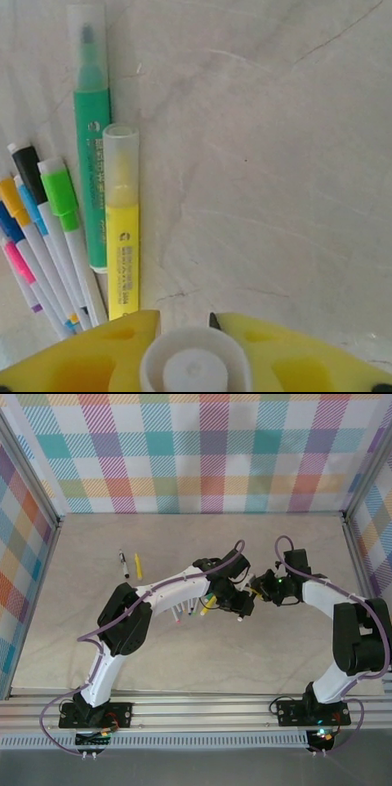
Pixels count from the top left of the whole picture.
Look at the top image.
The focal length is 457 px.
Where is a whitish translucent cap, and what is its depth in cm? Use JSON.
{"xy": [190, 378], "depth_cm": 6.7}
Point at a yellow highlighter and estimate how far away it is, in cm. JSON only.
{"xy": [121, 220], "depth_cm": 20.6}
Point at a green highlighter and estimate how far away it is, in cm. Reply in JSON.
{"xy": [92, 151], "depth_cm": 20.5}
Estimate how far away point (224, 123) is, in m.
0.159
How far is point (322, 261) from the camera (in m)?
0.146
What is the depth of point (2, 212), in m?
0.332
